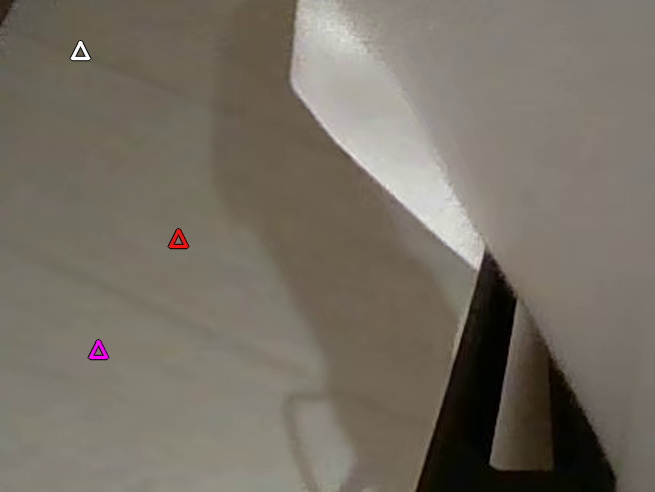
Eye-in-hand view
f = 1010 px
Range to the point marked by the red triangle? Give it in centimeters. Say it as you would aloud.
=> One hundred centimetres
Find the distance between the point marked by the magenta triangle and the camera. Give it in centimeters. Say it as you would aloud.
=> One hundred centimetres
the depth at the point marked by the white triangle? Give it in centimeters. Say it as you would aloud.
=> One hundred seven centimetres
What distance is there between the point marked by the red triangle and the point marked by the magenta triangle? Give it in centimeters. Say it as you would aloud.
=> Thirteen centimetres
